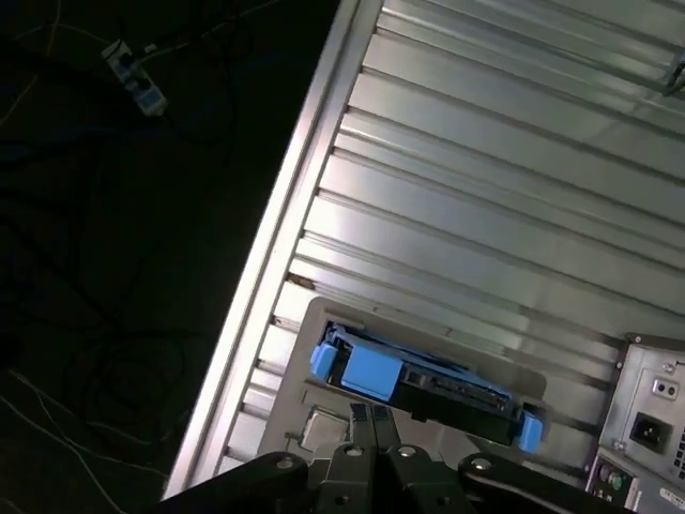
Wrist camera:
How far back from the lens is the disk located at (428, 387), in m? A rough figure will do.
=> About 0.21 meters
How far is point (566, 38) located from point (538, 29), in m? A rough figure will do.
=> About 0.03 meters
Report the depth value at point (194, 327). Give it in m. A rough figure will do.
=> About 1.17 meters
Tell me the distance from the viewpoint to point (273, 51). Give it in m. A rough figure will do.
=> About 1.21 meters
